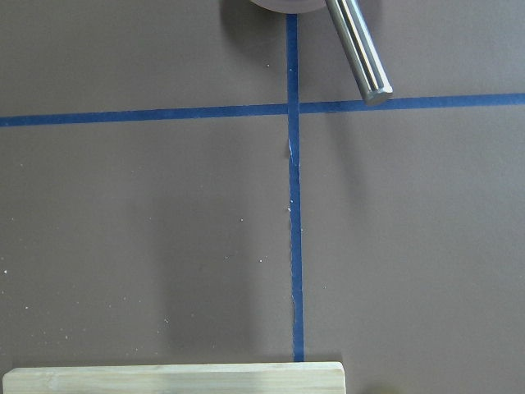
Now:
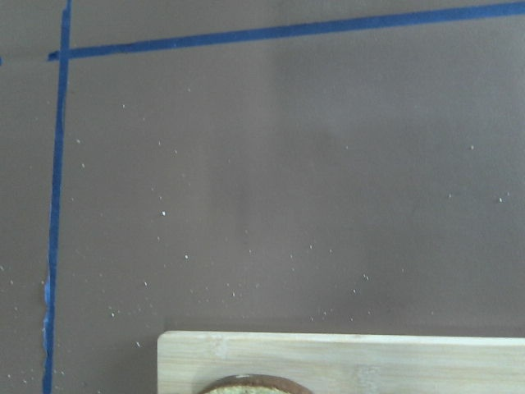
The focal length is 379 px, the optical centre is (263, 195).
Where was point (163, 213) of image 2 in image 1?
[5, 271]
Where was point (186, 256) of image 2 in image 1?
[26, 307]
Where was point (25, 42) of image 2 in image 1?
out of view
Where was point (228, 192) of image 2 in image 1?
[57, 254]
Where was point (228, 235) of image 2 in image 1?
[59, 289]
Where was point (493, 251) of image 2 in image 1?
[256, 299]
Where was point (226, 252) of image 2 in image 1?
[58, 303]
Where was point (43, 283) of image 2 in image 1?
out of view
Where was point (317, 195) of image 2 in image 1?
[127, 257]
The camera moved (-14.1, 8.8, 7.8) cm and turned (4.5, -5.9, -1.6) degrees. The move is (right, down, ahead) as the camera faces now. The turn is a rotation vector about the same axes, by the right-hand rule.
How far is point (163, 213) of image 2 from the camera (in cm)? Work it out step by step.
Same point in image 1: (5, 271)
Lens distortion: small
Without the rotation = (5, 271) rotated by (-4.5, 5.9, 1.6) degrees = (52, 290)
Disparity in x = 52 - 163 = -111 px
Pixels from centre = 52 - 263 = -211 px
Depth = (focal length * move right - pixels from centre * move ahead) / disparity = (379 * (-14.1) - (-211) * 7.8) / (-111) = (-5343.9 - (-1645.8)) / (-111) = -3698.1 / (-111) = 33.3 cm
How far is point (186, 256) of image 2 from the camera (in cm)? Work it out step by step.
Same point in image 1: (26, 307)
Lens distortion: small
Without the rotation = (26, 307) rotated by (-4.5, 5.9, 1.6) degrees = (69, 327)
Disparity in x = 69 - 186 = -117 px
Pixels from centre = 69 - 263 = -194 px
Depth = (focal length * move right - pixels from centre * move ahead) / disparity = (379 * (-14.1) - (-194) * 7.8) / (-117) = (-5343.9 - (-1513.2)) / (-117) = -3830.7 / (-117) = 32.7 cm
